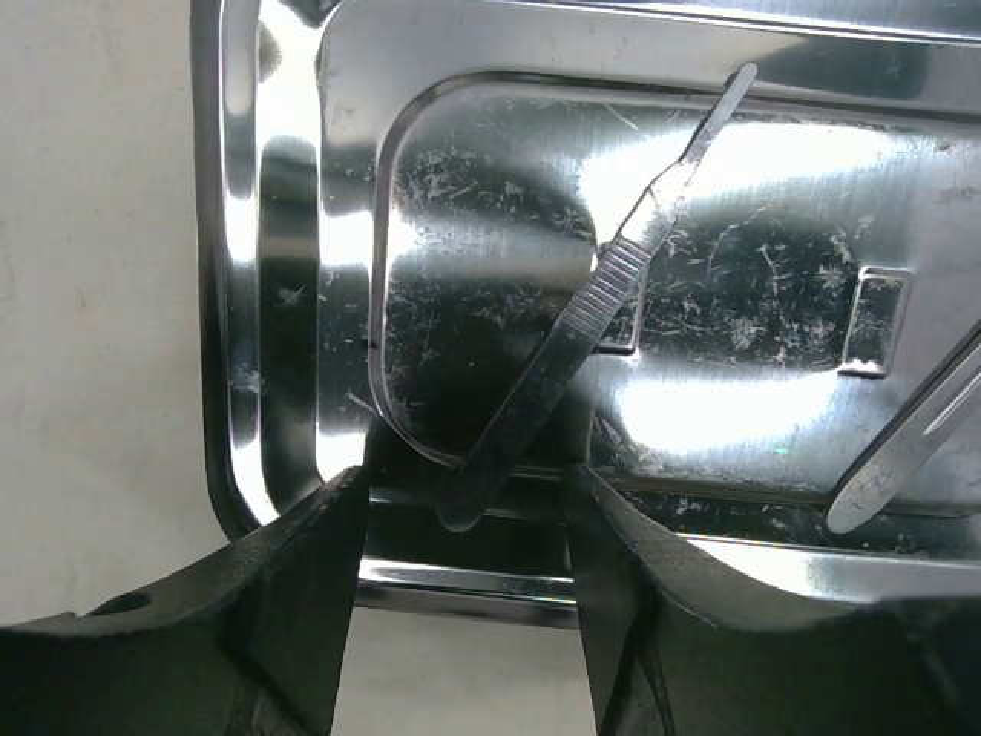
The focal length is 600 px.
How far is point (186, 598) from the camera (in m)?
0.072
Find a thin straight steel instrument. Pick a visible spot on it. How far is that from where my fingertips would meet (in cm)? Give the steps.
Where the fingertips would meet: at (467, 472), depth ~ 14.8 cm
Thin straight steel instrument: at (593, 305), depth ~ 13.2 cm
Ahead = object depth - fingertip depth = 13.2 - 14.8 = -1.6 cm
Right of the fingertips ~ 2.9 cm
Down from the fingertips ~ -3.9 cm
Straight-line distance = sqrt(ahead**2 + right**2 + down**2) = sqrt((-1.6)**2 + 2.9**2 + (-3.9)**2) = 5.1 cm
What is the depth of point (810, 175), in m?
0.122
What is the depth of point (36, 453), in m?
0.152
